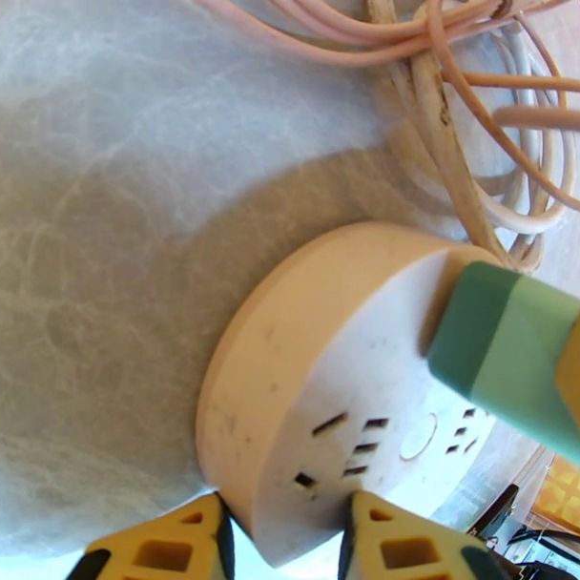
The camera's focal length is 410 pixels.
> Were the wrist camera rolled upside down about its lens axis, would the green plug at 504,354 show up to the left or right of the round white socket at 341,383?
Left.
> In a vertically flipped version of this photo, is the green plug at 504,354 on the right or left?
Right.
